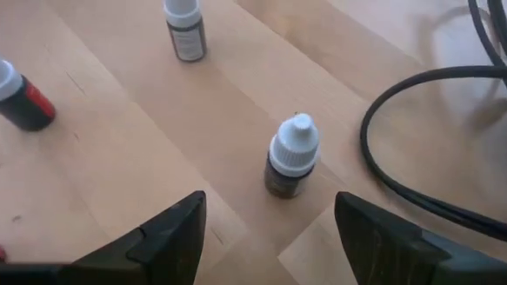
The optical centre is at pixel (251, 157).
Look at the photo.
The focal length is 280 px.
- the fingertips are the origin. camera axes are x right, y down, z forward. where is the small bottle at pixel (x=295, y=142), in cm?
= (0.4, -2.3, -1.7)
